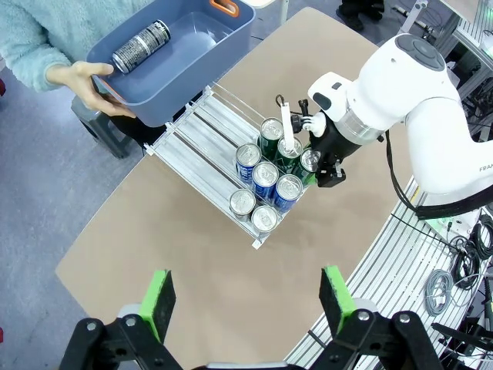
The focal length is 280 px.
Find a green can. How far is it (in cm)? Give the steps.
Pixel: (271, 129)
Opposite edges: (261, 134), (278, 141)
Apparent size = √((278 - 261)² + (141 - 134)²) = 18 px
Actual size ≈ 3.7 cm
Distance = focal length × actual size / apparent size = 280 × 3.7 / 18 = 57.6 cm
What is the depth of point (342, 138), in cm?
40.3
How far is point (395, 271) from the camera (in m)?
0.75
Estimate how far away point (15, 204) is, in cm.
153.8
